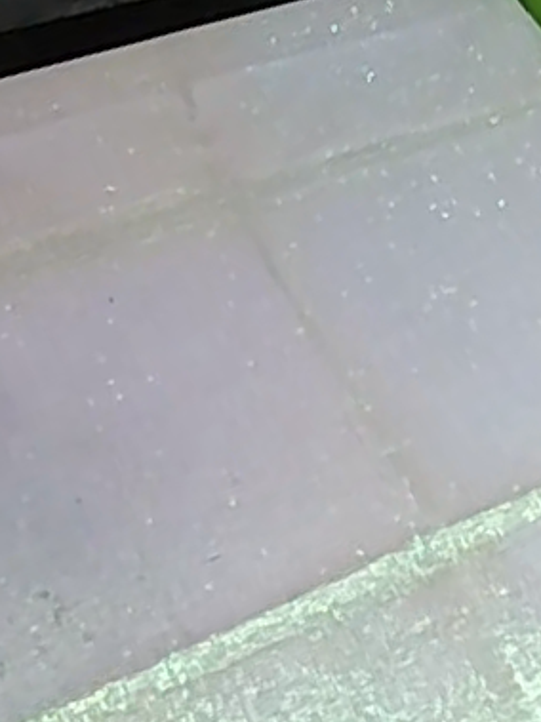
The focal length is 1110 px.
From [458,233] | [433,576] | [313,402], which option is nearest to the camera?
[433,576]

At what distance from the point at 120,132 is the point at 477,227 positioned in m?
0.258

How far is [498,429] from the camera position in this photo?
0.656 meters

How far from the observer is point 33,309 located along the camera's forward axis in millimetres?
691

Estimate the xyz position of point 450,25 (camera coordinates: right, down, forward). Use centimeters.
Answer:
(13.7, -25.6, 83.0)

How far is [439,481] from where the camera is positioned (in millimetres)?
635

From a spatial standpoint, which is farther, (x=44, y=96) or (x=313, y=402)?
(x=44, y=96)

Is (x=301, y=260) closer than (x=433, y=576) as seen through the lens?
No

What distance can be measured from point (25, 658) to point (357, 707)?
0.168m

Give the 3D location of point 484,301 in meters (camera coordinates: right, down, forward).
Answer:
(0.137, -0.038, 0.712)

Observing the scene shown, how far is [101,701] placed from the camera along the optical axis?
566 mm

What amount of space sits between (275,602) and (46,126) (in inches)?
14.84

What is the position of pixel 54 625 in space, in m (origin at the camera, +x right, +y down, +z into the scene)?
(-0.111, 0.135, 0.588)

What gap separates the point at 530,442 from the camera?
650mm

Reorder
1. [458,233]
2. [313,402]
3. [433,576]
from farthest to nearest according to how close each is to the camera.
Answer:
[458,233]
[313,402]
[433,576]

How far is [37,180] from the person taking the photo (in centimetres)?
75.9

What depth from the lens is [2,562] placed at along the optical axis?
60.4 cm

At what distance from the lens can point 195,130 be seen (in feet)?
2.550

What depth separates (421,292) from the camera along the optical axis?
711mm

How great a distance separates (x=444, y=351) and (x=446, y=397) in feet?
0.110

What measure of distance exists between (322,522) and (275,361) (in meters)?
0.107

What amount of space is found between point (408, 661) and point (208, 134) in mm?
383

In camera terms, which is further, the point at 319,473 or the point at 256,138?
the point at 256,138
